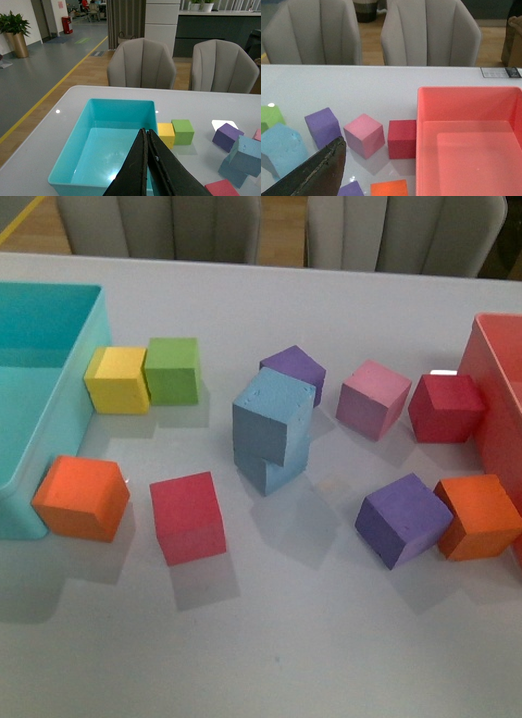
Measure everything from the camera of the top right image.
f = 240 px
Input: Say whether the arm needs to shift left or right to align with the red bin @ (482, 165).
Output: Right
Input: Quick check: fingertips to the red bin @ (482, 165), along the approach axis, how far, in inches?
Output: 11.2 inches
